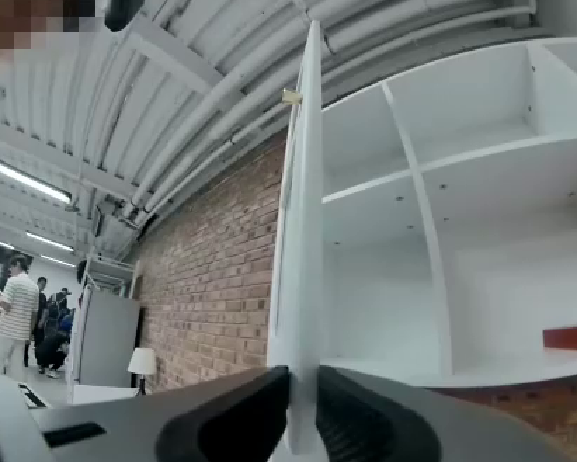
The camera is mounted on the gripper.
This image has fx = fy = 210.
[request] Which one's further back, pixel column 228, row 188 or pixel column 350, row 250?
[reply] pixel column 228, row 188
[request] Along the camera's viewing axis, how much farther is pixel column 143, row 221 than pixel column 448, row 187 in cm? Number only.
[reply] 210.9
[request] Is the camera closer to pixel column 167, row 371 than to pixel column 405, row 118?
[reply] no
